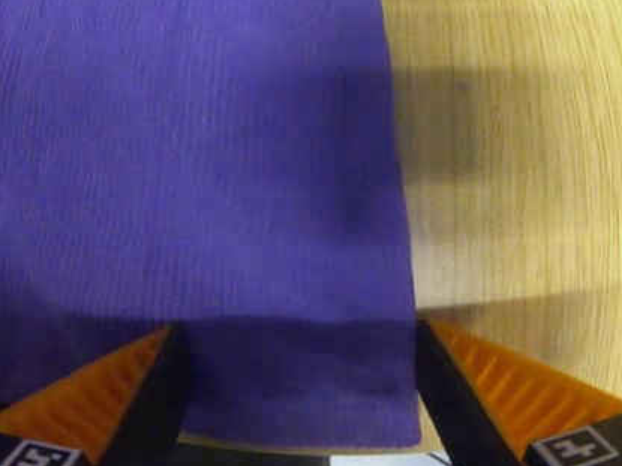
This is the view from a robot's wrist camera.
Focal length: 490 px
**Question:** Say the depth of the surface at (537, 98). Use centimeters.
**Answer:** 14.6

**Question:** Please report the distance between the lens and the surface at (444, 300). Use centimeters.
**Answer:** 14.8

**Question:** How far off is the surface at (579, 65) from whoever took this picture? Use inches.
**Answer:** 5.7

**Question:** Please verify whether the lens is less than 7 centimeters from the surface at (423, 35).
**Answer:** No

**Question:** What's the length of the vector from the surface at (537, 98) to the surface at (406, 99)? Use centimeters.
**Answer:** 4.7

